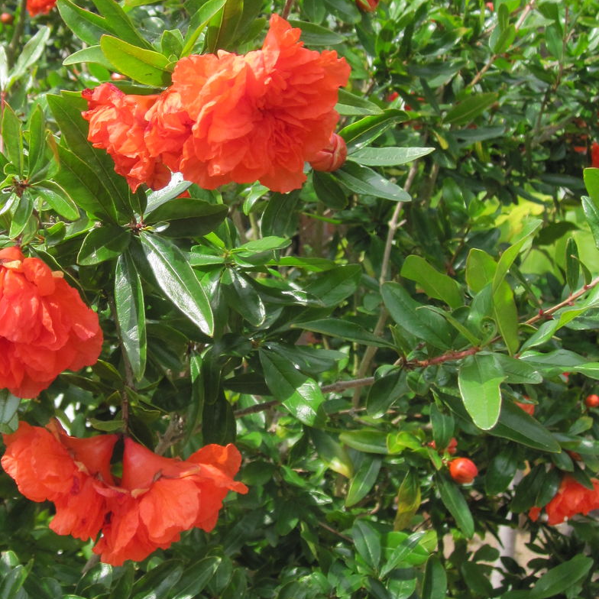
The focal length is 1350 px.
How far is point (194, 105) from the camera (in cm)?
62.4
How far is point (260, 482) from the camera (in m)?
0.908
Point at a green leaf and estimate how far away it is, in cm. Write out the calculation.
Location: (131, 313)
Opposite edges: (124, 253), (138, 380)
Size in the image = √((138 − 124)² + (380 − 253)²) = 128 px
Physical size ≈ 6.5 cm
Distance = focal length × physical size / size in the image = 1350 × 6.5 / 128 = 68.6 cm
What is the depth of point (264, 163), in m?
0.636
